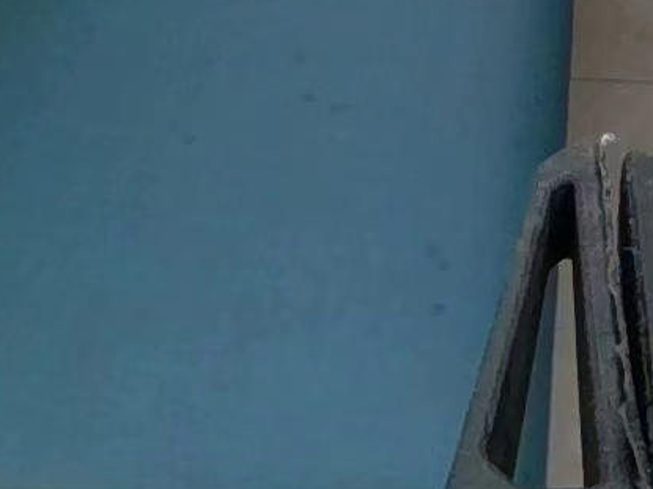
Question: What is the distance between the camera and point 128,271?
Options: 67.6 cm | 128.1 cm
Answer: 67.6 cm

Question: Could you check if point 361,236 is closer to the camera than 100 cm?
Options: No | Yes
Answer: Yes

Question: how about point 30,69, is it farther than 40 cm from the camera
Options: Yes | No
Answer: Yes

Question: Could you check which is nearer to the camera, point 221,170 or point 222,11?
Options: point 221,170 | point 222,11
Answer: point 221,170

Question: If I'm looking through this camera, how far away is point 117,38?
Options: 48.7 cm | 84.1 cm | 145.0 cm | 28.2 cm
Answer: 84.1 cm

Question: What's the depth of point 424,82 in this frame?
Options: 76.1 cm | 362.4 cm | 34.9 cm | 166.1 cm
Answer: 76.1 cm

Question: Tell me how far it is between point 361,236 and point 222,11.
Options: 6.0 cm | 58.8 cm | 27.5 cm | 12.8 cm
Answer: 27.5 cm

